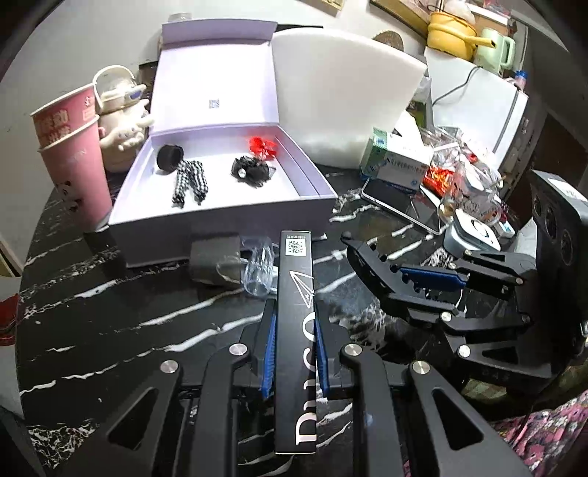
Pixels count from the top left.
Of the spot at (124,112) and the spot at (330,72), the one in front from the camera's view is the spot at (124,112).
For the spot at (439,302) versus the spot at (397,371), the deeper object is the spot at (439,302).
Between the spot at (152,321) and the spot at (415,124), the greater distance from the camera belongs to the spot at (415,124).
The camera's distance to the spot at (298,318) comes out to 0.103 meters.
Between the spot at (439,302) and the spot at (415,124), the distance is 0.400 meters.
